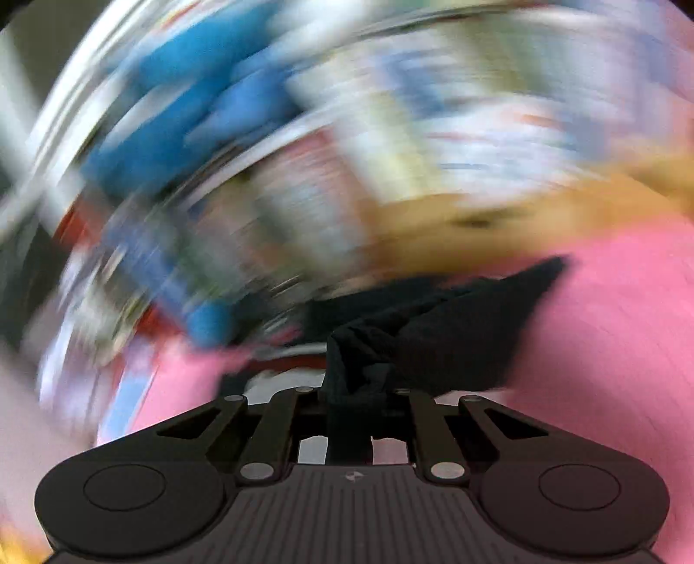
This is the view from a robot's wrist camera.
distance the spot at pixel (328, 34) and the spot at pixel (327, 46)
I need it in centimetres.
Answer: 1.4 cm
distance the spot at pixel (117, 197) and the spot at pixel (350, 52)
I need it in centimetres.
Answer: 36.7 cm
distance the spot at pixel (191, 388) and the spot at pixel (207, 393)
I need it in centimetres.
Answer: 4.8 cm
I'd like the distance from the camera to the spot at pixel (117, 197). I need it in centimetres.
Answer: 36.9 cm
